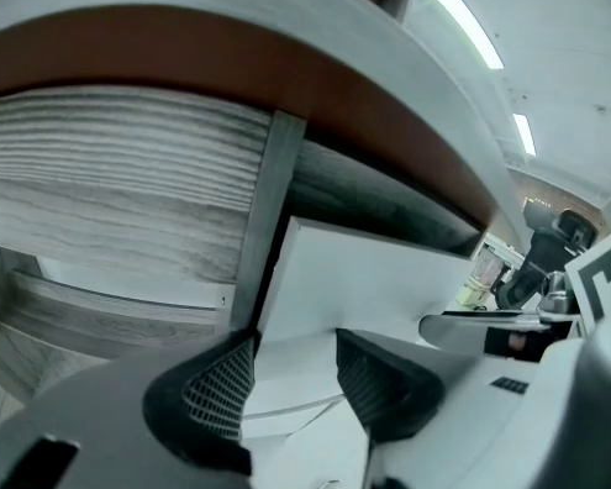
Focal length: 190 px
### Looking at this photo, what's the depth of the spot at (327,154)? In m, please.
0.069

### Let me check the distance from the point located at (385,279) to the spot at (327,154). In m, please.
0.070

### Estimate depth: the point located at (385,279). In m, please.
0.096

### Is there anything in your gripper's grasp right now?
My fingers are apart with a white panel near their tips, but I can't tell whether they are touching it.

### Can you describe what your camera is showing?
My wrist camera shows a close, tilted view of grey wood-grain furniture with a white panel in front of my two black gripper fingers, and a room with ceiling lights beyond.

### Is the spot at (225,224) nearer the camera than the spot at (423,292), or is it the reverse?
spot at (225,224)

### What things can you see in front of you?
I can see grey wood-grain furniture, a white panel, my black gripper fingers, some black and white equipment, part of a black-and-white marker and ceiling lights.

